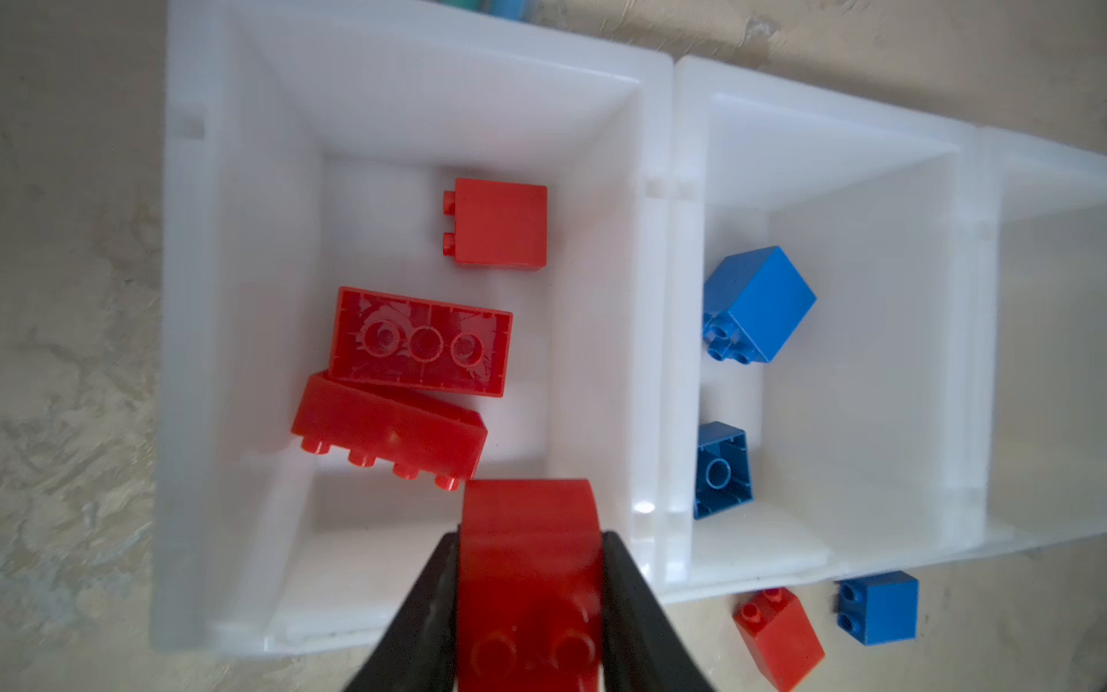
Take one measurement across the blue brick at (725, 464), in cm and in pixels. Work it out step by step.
Real size: about 3.8 cm
Edge pixels: (722, 510), (728, 426)
Apparent size = sqrt((728 - 722)^2 + (510 - 426)^2) = 84 px
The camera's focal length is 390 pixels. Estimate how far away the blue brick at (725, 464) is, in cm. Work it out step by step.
Depth = focal length * real size / apparent size = 390 * 3.8 / 84 = 17.6 cm
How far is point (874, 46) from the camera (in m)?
0.228
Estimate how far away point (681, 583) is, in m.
0.114
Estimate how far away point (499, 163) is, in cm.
15.9
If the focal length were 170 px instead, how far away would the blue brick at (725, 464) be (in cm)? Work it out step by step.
Depth = focal length * real size / apparent size = 170 * 3.8 / 84 = 7.7 cm
